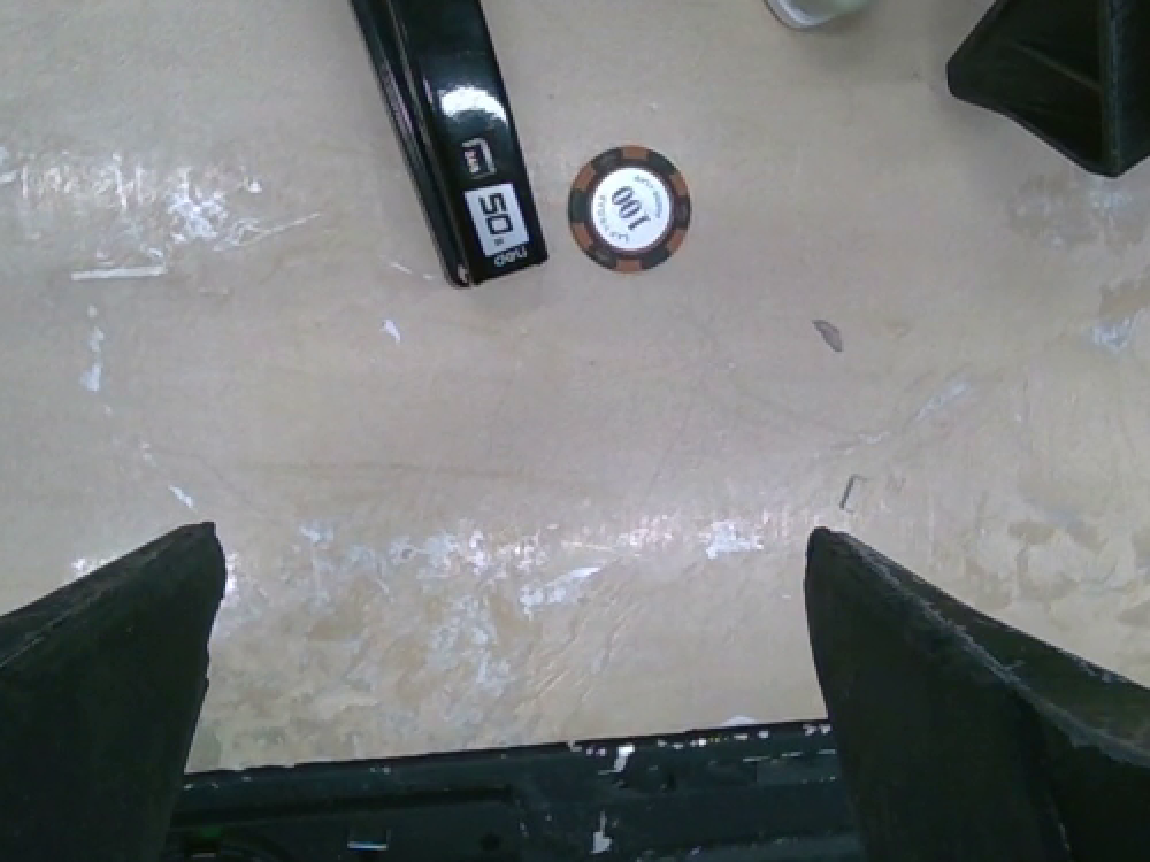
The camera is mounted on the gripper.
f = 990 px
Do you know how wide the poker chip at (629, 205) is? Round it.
4 cm
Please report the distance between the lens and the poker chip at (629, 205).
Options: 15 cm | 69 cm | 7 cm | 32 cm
32 cm
